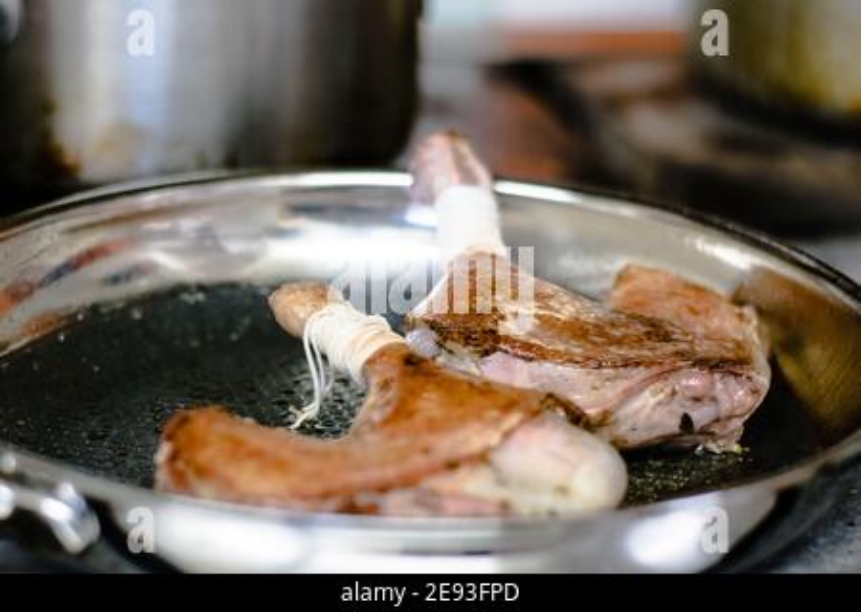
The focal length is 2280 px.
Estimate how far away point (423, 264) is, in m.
0.841
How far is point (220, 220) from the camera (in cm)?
84.2
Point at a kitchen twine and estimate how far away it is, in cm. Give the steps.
Position in the image: (339, 349)
Edge pixels: (291, 427), (364, 314)
Span in the image = sqrt((364 - 291)^2 + (427 - 314)^2) = 135 px
Actual span ≈ 4.2 cm
Depth = focal length * actual span / span in the image = 2280 * 4.2 / 135 = 70.9 cm
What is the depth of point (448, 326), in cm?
70.0
